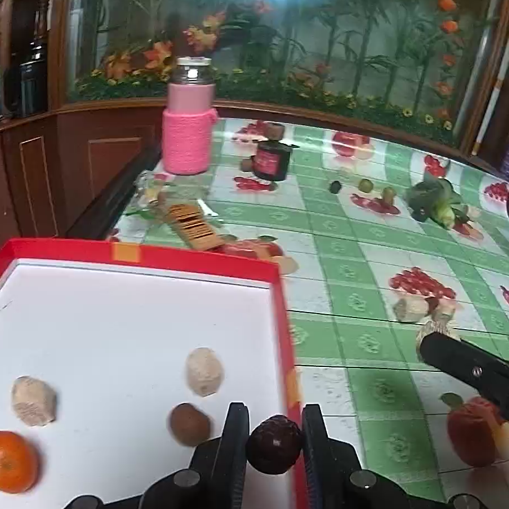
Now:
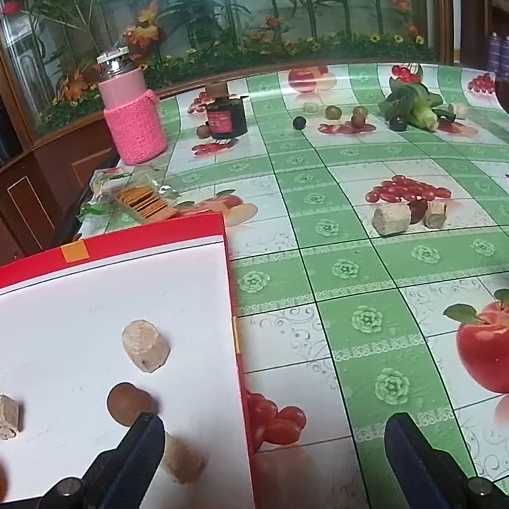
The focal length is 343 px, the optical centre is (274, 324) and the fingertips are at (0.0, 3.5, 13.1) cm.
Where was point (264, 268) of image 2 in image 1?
[303, 325]
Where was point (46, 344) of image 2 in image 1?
[85, 337]
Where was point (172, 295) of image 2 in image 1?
[222, 328]
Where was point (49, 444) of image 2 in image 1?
[87, 444]
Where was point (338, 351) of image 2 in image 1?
[361, 412]
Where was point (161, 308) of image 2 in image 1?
[212, 339]
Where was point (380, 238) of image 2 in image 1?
[397, 323]
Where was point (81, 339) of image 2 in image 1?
[126, 345]
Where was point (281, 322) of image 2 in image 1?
[316, 377]
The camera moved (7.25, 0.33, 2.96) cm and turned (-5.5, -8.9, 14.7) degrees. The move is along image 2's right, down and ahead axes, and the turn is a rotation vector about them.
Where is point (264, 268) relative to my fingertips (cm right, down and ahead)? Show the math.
In image 1: (303, 325)
Lens distortion: small
Without the rotation = (303, 325) rotated by (5.5, 8.9, -14.7) degrees = (353, 277)
Parallax in x = 353 - 264 = 89 px
Pixels from centre = 353 - 274 = 79 px
Depth = (focal length * move right - pixels from centre * move ahead) / parallax = (343 * 7.25 - 79 * 2.96) / 89 = (2486.75 - 233.84) / 89 = 2252.91 / 89 = 25.3 cm
Right of the camera = (x - centre x) * depth / focal length = (264 - 274) * 25.3 / 343 = -0.7 cm
Down from the camera = (y - centre y) * depth / focal length = (268 - 324) * 25.3 / 343 = -4.1 cm
From the fingertips = (right, down, depth) - fingertips = (-0.7, -4.1, 25.3) - (0.0, 3.5, 13.1) = (-0.7, -7.6, 12.2) cm
Would the fingertips close on that exact spot? no
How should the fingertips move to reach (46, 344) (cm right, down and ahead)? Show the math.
In image 1: (85, 337)
Lens distortion: too large to triangulate
Depth ~ 21.6 cm
Right of the camera ~ -17.2 cm
Down from the camera ~ 1.5 cm
From the fingertips = (right, down, depth) - fingertips = (-17.2, 1.5, 21.6) - (0.0, 3.5, 13.1) = (-17.2, -2.0, 8.5) cm
Would the fingertips close on that exact spot? no
